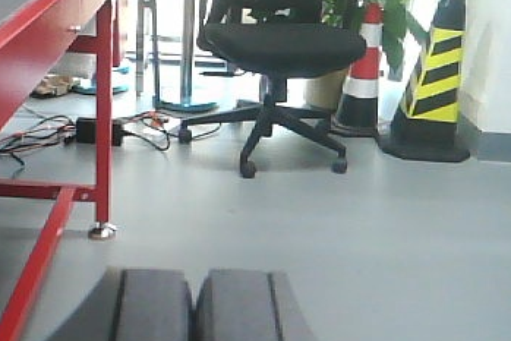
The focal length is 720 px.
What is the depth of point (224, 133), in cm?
289.0
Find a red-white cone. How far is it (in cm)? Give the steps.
Pixel: (357, 114)
Edge pixels: (352, 135), (371, 1)
Apparent size = √((371 - 352)² + (135 - 1)²) = 135 px
Real size ≈ 53.0 cm
Depth = focal length · real size / apparent size = 720 · 53.0 / 135 = 282.7 cm
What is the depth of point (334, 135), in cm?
294.7
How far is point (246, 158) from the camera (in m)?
2.482
